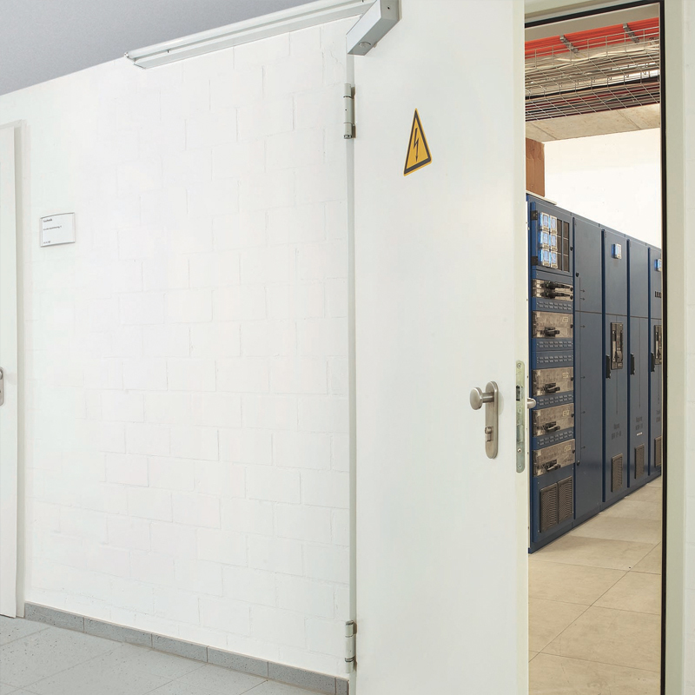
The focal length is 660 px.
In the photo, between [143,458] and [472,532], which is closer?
[472,532]

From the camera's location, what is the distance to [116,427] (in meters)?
2.83

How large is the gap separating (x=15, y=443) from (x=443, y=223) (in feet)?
7.91

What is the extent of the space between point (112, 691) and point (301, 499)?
973 millimetres

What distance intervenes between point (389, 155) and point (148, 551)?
6.13 feet

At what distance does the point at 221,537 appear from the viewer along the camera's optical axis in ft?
8.39

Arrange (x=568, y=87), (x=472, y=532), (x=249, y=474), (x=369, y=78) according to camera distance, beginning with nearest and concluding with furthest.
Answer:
(x=472, y=532)
(x=369, y=78)
(x=249, y=474)
(x=568, y=87)

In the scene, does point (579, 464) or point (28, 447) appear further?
point (579, 464)

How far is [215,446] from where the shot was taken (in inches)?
102

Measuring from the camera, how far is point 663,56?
1.82m

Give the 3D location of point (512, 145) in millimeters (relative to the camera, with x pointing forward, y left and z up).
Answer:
(1306, -327, 399)

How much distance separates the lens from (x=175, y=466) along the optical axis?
2.67 metres

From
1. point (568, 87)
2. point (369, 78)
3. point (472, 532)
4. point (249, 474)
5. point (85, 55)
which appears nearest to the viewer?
point (472, 532)

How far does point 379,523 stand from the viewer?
2072mm

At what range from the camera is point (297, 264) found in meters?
2.38

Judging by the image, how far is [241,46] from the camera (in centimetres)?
248

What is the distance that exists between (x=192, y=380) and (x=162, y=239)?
590 mm

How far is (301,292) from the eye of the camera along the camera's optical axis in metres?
2.37

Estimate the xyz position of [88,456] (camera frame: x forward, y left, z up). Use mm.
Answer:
(2914, 1143, -481)

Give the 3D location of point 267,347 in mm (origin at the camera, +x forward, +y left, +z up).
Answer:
(2445, 297, -2)

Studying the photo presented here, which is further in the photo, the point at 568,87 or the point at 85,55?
the point at 568,87

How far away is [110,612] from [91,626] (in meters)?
0.13

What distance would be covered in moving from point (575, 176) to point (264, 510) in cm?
520
